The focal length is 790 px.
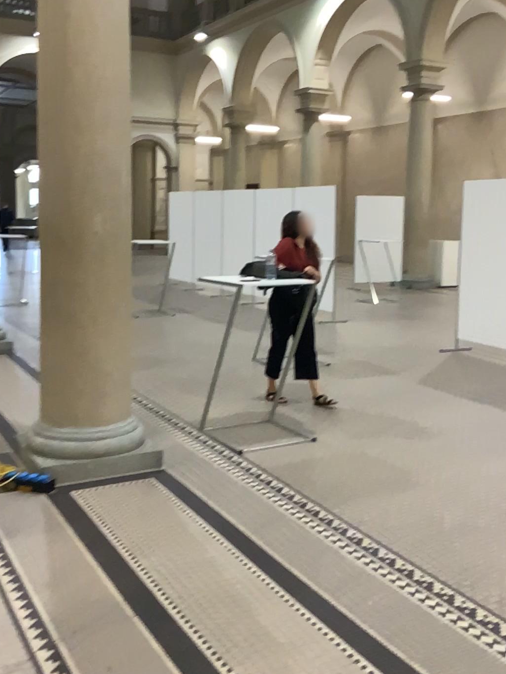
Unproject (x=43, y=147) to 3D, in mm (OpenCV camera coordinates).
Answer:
(-1187, -1076, 4421)

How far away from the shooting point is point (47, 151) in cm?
441

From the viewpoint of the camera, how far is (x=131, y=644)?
9.46ft

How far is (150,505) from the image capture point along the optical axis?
4.17m

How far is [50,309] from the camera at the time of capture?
4.59 meters

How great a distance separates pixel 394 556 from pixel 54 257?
2.45 m

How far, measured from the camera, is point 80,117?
4.38 m

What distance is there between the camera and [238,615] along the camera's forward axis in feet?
10.2

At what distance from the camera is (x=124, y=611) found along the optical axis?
3.11m

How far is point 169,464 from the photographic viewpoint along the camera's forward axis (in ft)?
15.7

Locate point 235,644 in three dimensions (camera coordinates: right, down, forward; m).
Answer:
(-0.06, 1.10, 2.90)

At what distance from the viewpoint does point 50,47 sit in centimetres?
434

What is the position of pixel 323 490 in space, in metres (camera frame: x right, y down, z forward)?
(0.40, 0.85, 4.46)

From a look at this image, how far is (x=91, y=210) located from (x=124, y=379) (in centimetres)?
103
